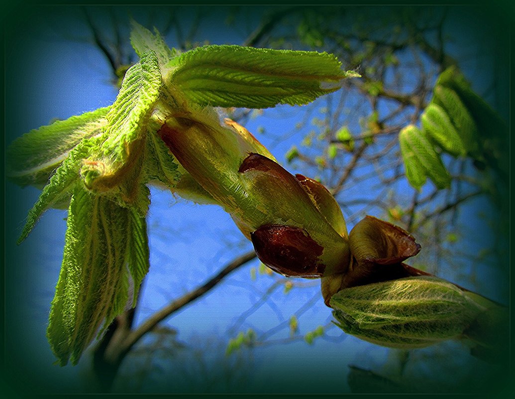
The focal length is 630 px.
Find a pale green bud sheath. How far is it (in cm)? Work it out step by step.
Position in the image: (258, 197)
Edge pixels: (174, 117), (344, 270)
Apparent size = sqrt((344 - 174)^2 + (270 - 117)^2) = 229 px
Real size ≈ 4.3 cm
Depth = focal length * real size / apparent size = 630 * 4.3 / 229 = 11.8 cm
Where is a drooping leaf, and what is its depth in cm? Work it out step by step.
Position in the image: (255, 76)
Edge pixels: (170, 76), (355, 74)
Apparent size = sqrt((355 - 170)^2 + (76 - 74)^2) = 185 px
Real size ≈ 3.5 cm
Depth = focal length * real size / apparent size = 630 * 3.5 / 185 = 11.9 cm
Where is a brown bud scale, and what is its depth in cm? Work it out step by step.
Position in the image: (288, 250)
Edge pixels: (251, 232), (324, 268)
Apparent size = sqrt((324 - 251)^2 + (268 - 232)^2) = 81 px
Real size ≈ 1.5 cm
Depth = focal length * real size / apparent size = 630 * 1.5 / 81 = 11.7 cm
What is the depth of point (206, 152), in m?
0.120
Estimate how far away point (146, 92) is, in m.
0.108
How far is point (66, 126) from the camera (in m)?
0.127
